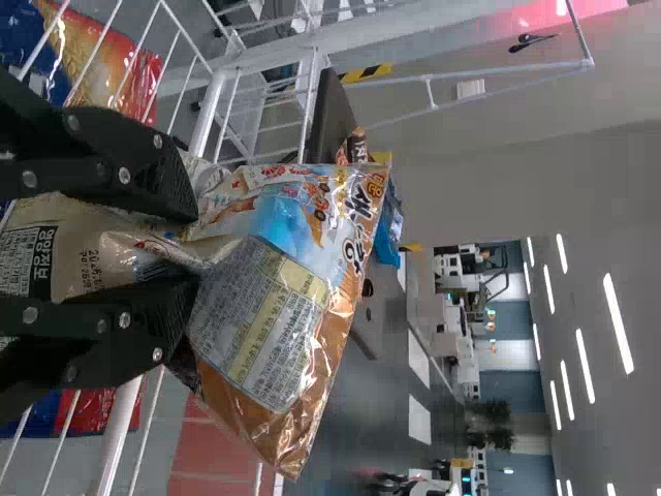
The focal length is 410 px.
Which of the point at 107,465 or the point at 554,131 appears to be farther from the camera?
the point at 554,131

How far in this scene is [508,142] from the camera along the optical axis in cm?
167.2

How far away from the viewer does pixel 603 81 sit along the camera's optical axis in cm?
162.2

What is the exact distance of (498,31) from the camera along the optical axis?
1.899 meters

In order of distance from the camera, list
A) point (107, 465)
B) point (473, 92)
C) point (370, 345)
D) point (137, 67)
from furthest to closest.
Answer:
point (473, 92)
point (370, 345)
point (137, 67)
point (107, 465)

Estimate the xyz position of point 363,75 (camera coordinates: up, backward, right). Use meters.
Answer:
(0.890, -2.124, 0.146)

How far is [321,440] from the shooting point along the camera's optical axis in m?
2.716

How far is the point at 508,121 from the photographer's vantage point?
1.683 m

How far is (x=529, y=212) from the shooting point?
1.955 m

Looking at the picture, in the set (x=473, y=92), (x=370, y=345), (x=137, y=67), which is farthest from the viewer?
(x=473, y=92)

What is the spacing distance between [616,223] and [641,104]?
623 mm

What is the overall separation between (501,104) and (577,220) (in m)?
0.718

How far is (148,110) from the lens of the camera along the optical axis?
30.1 cm

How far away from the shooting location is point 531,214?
1.959 m

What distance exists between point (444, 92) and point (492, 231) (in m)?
0.753

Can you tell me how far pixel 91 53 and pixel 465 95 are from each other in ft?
5.702

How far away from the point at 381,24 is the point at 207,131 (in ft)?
0.549

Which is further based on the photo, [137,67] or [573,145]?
[573,145]

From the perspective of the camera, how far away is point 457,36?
1945mm

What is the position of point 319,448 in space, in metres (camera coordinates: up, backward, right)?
(-1.352, -2.686, -0.103)

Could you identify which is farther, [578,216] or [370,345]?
[578,216]

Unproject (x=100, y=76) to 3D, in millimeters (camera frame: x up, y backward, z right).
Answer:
(116, -277, -161)

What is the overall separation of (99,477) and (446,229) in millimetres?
2042
